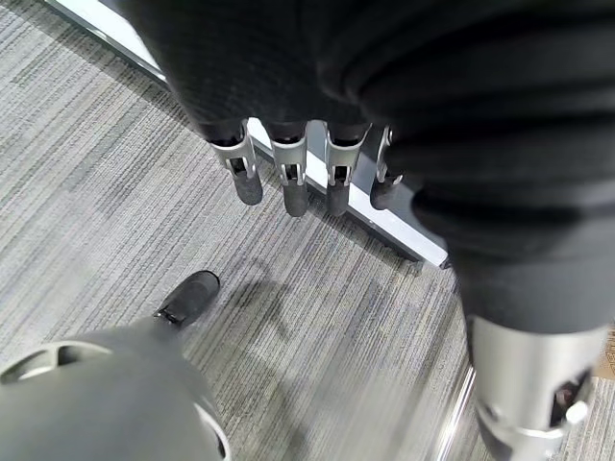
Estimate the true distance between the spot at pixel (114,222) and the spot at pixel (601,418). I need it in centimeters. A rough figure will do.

About 108 cm.

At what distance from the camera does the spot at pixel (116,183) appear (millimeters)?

About 505 mm.

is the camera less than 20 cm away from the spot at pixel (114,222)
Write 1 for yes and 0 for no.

0

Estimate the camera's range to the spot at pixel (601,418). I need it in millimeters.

About 669 mm.

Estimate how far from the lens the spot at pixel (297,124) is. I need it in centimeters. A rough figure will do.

About 13 cm.

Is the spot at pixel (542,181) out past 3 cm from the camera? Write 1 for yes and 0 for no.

1

